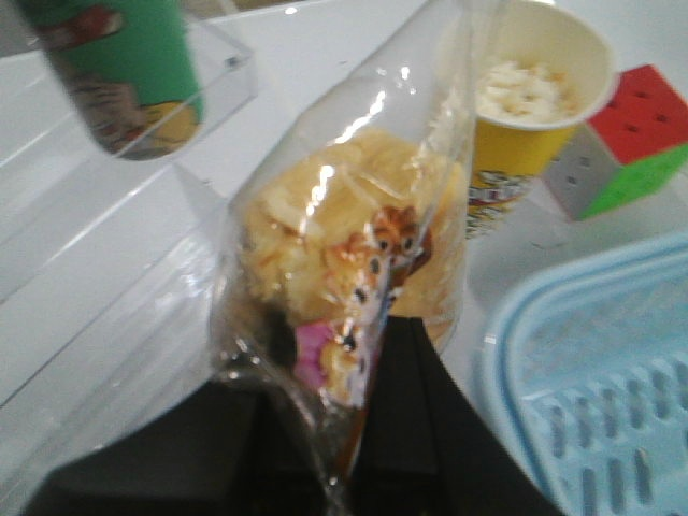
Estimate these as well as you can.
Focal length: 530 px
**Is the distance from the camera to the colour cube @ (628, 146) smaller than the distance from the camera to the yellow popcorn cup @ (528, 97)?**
No

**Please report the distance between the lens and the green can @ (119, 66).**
Around 0.23 m

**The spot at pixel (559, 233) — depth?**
Around 0.49 m

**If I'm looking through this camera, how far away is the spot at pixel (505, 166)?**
Around 0.37 m

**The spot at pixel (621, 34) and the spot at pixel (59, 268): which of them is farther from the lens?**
The spot at pixel (621, 34)

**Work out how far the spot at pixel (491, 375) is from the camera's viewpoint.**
Around 0.24 m

